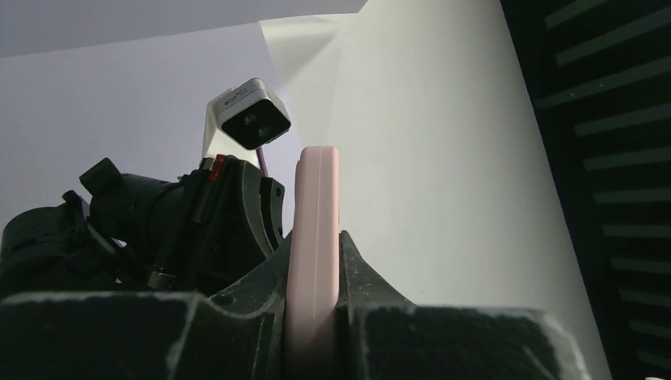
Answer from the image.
distance from camera to the point at (612, 88) = 1.294 m
the point at (505, 27) depth beyond the point at (28, 88) = 0.755 m
the point at (356, 268) depth from viewpoint = 0.098 m
